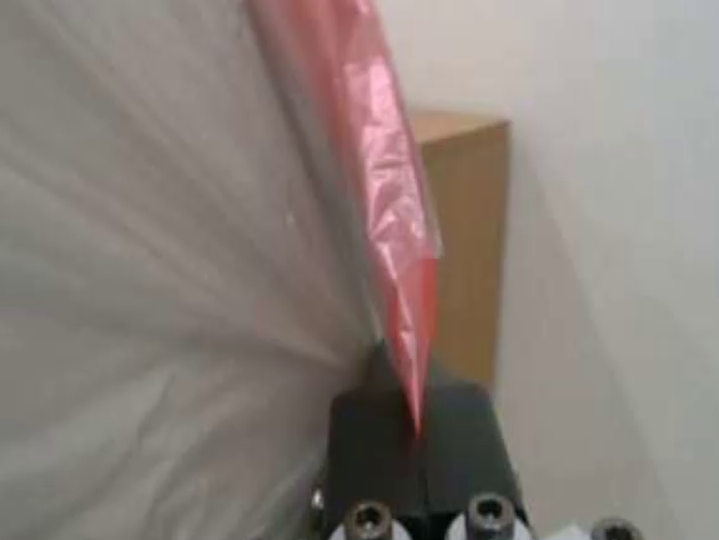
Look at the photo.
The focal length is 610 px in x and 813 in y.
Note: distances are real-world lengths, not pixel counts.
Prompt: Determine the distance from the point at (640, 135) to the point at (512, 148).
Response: 13 centimetres

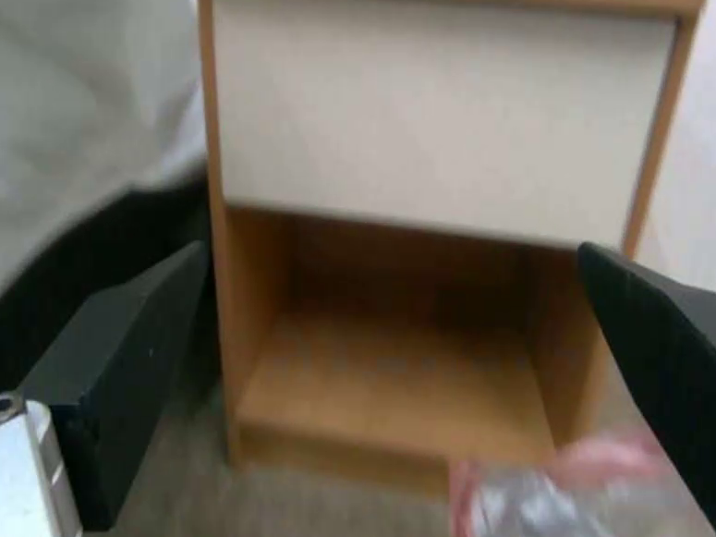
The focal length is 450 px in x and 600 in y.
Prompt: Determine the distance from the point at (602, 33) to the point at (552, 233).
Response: 13 centimetres

